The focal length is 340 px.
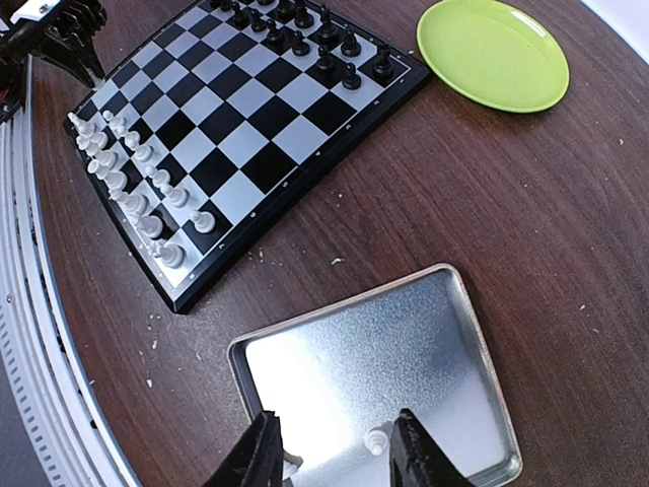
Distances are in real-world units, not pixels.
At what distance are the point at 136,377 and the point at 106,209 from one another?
0.480ft

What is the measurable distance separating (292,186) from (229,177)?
0.165 feet

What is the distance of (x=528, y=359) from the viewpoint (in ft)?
0.691

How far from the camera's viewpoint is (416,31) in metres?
0.289

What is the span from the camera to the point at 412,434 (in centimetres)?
7.4

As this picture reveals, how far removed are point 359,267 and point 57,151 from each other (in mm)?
369

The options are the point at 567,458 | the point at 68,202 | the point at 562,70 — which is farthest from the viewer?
the point at 68,202

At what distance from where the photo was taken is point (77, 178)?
292 mm

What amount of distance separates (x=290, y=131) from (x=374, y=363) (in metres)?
0.180

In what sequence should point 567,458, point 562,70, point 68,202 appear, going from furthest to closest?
1. point 68,202
2. point 562,70
3. point 567,458

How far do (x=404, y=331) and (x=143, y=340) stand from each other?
0.203m

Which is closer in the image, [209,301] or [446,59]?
[209,301]

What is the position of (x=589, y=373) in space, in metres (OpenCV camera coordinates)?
(0.201, 0.103, 0.200)

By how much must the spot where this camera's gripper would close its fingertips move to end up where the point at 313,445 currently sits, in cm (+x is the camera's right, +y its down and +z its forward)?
(-1.3, 8.8, 12.0)

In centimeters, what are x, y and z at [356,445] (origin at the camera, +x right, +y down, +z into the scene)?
(1.9, 14.1, 20.9)

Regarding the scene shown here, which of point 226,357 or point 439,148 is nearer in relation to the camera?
point 226,357

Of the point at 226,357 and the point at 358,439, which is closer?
the point at 358,439

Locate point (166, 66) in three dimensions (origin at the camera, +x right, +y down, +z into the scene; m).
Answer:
(-0.165, -0.176, 0.291)

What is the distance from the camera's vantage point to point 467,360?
21.5 centimetres

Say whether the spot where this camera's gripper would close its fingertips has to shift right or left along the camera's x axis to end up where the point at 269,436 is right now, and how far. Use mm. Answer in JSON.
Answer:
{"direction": "left", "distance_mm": 18}

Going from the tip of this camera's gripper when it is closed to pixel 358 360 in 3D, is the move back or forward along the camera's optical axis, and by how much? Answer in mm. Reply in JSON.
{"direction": "forward", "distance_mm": 131}

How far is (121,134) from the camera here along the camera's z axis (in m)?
0.272

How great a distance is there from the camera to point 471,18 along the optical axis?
0.914 feet

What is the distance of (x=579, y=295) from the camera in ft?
0.708

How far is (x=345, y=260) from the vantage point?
0.796 ft

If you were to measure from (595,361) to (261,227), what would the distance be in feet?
0.915

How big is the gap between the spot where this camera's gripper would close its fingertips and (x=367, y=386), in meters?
0.136
